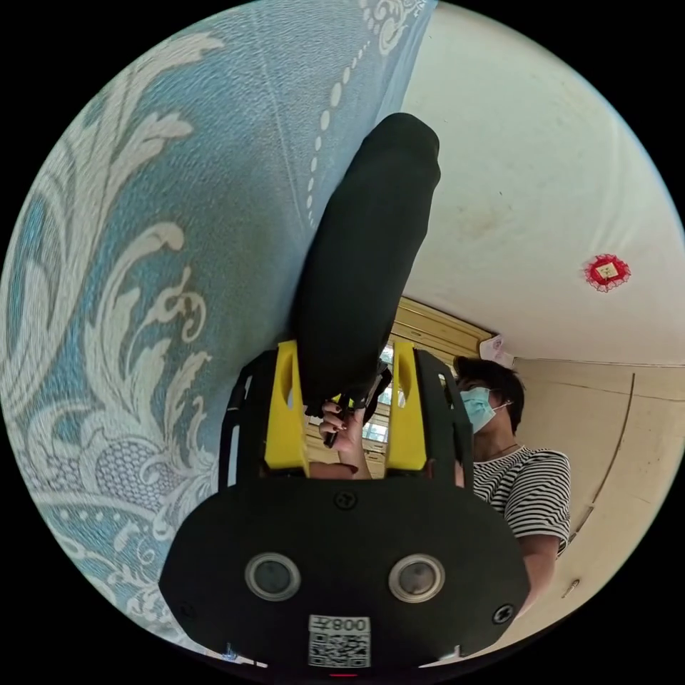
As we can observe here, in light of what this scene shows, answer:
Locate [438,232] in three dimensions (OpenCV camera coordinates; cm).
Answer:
(51.1, -64.6, 92.6)

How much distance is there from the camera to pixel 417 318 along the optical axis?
203.8cm

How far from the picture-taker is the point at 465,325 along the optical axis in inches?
82.61

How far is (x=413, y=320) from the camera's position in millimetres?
2031

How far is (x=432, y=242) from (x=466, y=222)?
0.939ft

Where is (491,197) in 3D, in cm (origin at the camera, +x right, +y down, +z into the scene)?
(59.8, -62.8, 54.3)

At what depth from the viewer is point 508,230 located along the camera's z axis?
0.66 metres

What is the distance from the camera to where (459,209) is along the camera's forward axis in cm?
69.8

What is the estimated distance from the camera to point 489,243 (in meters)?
0.82

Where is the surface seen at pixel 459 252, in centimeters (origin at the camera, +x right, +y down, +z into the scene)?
(69.2, -58.9, 101.6)

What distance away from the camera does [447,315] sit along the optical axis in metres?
2.08

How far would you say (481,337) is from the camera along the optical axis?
83.25 inches

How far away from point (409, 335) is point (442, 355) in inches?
18.19

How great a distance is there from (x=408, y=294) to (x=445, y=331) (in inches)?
23.62

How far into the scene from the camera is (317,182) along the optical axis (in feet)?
0.46
